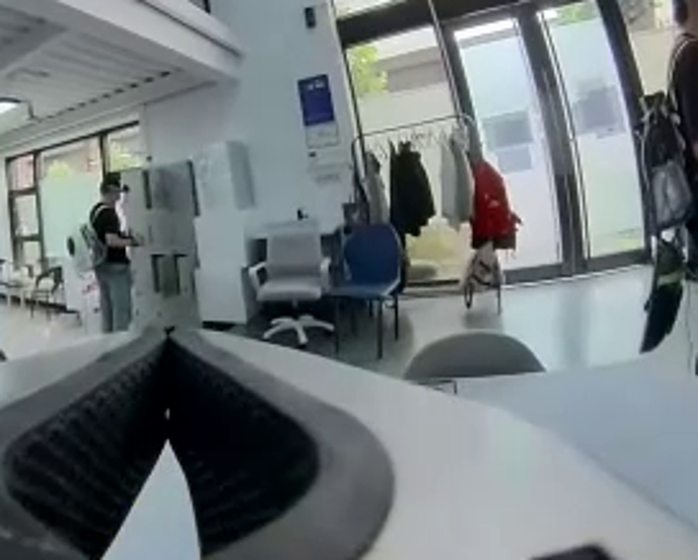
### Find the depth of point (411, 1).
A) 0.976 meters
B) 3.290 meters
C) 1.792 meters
B

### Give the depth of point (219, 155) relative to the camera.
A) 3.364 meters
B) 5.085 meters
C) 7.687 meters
A

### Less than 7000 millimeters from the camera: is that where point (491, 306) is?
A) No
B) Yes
B

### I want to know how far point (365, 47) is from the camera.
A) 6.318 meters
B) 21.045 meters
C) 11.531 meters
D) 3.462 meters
D

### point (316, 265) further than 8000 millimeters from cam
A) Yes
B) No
B

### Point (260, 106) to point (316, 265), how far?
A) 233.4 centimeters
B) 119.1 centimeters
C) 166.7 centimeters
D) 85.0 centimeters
C

